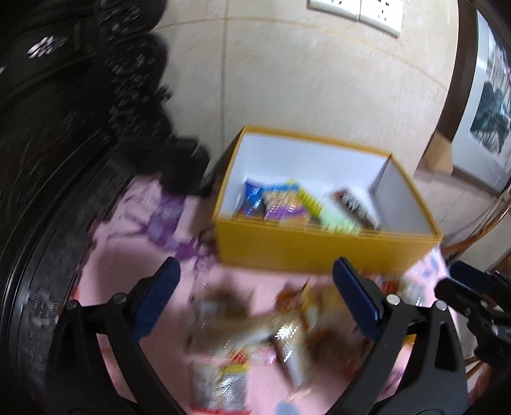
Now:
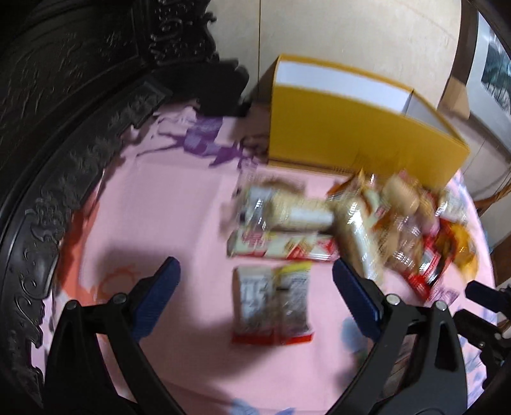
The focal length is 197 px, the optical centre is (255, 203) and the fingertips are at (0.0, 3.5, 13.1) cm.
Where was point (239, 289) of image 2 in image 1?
[193, 381]
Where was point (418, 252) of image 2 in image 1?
[355, 354]
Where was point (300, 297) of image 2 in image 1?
[240, 389]
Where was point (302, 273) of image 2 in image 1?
[242, 374]
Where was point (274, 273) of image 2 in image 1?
[219, 370]
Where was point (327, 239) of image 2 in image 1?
[266, 347]
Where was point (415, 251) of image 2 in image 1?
[352, 353]
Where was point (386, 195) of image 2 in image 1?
[327, 312]
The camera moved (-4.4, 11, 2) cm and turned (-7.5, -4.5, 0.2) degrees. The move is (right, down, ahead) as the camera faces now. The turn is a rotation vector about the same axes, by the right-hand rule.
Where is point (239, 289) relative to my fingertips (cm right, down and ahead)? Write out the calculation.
Match in image 1: (193, 381)
Lens distortion: too large to triangulate
Depth ≈ 15.7 cm
Right of the camera ≈ -1.3 cm
Down from the camera ≈ 7.4 cm
From the fingertips = (right, down, depth) - fingertips = (-1.3, 7.4, 15.7) - (0.0, 3.5, 13.1) = (-1.3, 3.9, 2.6) cm
Is that point where the fingertips would close? no
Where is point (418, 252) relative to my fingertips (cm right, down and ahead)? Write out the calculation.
Match in image 1: (355, 354)
Lens distortion: too large to triangulate
Depth ≈ 16.6 cm
Right of the camera ≈ 19.3 cm
Down from the camera ≈ 5.8 cm
From the fingertips = (right, down, depth) - fingertips = (19.3, 5.8, 16.6) - (0.0, 3.5, 13.1) = (19.3, 2.3, 3.5) cm
Is that point where the fingertips would close? no
